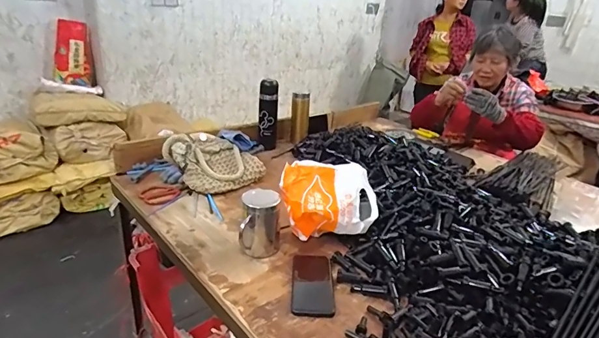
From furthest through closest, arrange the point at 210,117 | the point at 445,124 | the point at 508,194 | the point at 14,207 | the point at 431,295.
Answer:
the point at 210,117
the point at 14,207
the point at 445,124
the point at 508,194
the point at 431,295

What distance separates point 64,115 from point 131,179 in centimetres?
126.2

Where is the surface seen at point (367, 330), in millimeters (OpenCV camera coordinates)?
(108, 256, 626)

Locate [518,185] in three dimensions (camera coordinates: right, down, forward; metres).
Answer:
(0.597, 0.045, 1.073)

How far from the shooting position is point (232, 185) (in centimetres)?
102.2

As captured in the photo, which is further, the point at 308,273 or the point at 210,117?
the point at 210,117

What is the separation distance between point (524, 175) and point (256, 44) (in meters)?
1.994

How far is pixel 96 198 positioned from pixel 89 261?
441 mm

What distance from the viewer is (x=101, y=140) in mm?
2123

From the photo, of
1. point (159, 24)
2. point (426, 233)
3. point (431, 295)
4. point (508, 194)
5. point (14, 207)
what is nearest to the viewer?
point (431, 295)

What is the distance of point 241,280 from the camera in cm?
72.4

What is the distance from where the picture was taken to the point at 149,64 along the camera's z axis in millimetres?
2382

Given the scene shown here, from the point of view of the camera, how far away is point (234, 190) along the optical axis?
1.026 meters

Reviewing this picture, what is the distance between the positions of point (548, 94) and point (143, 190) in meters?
2.130

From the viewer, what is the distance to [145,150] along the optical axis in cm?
110.6

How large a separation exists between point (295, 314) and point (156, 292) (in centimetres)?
65.8

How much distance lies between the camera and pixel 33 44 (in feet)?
6.567

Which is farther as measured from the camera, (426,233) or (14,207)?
(14,207)

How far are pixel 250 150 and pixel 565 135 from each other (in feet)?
5.917

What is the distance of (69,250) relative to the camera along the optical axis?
1.861 metres

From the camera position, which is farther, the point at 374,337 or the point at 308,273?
the point at 308,273

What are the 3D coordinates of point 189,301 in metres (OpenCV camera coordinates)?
(-0.460, 0.552, 1.640)

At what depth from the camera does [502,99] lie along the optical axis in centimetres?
156.2
